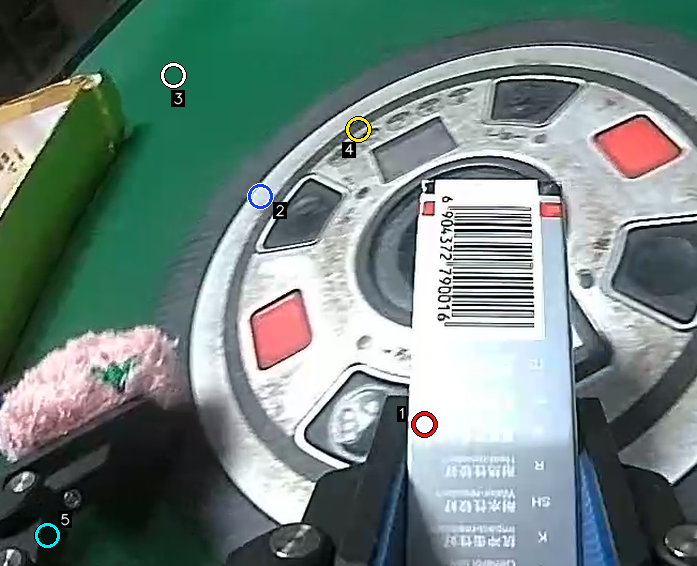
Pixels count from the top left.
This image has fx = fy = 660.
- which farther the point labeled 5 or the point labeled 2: the point labeled 2
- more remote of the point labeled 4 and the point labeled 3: the point labeled 3
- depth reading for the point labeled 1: 105 mm
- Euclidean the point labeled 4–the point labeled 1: 179 mm
